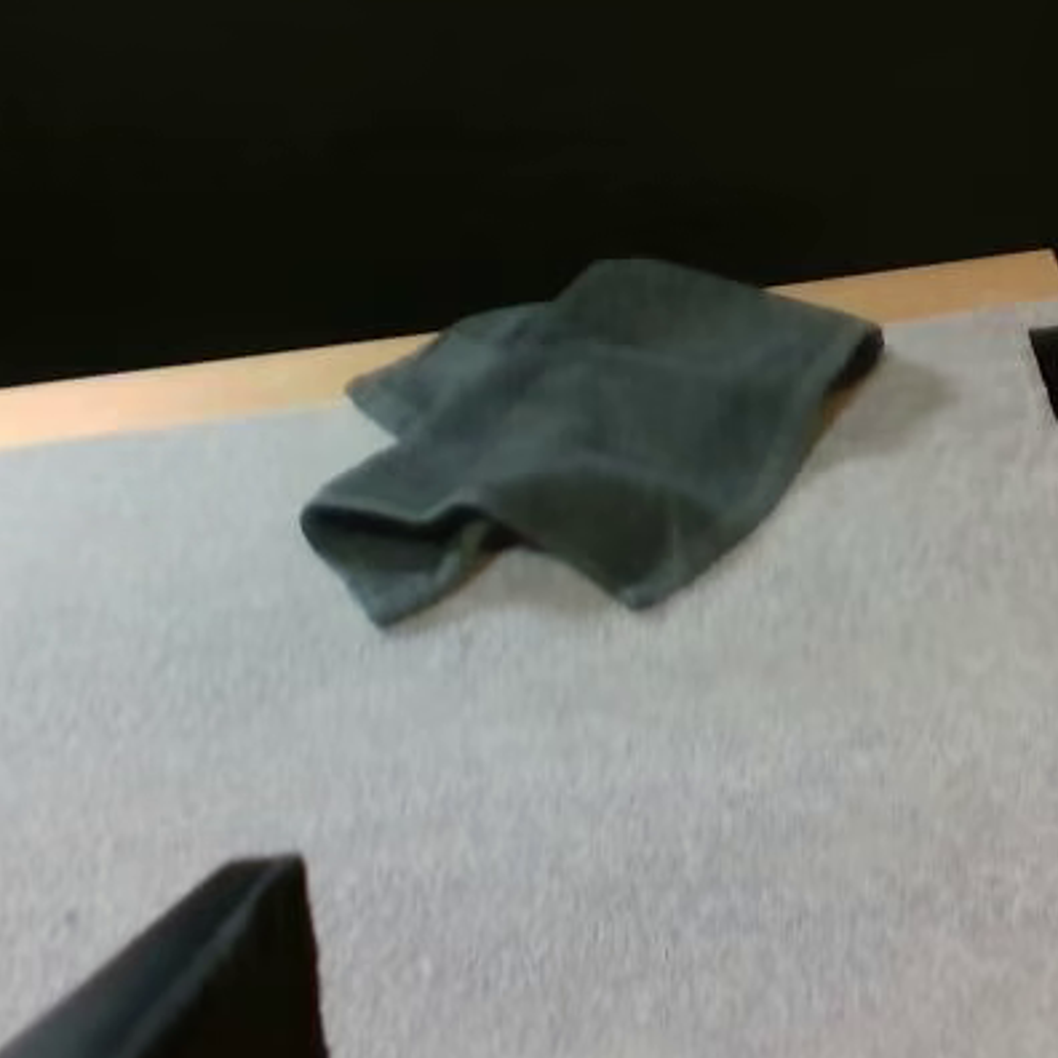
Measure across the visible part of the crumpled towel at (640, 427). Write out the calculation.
True span ≈ 26.2 cm
Opposite edges: (324, 563), (875, 327)
Span in pixels = √((875 − 324)² + (563 − 327)²) = 599 px
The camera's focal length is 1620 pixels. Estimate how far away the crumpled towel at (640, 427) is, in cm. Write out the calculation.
Depth = focal length × true span / span in pixels = 1620 × 26.2 / 599 = 70.9 cm
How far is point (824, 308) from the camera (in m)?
0.740
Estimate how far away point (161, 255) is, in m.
1.296
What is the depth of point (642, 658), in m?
0.623
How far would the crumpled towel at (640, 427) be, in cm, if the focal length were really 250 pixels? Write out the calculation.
Depth = focal length × true span / span in pixels = 250 × 26.2 / 599 = 10.9 cm
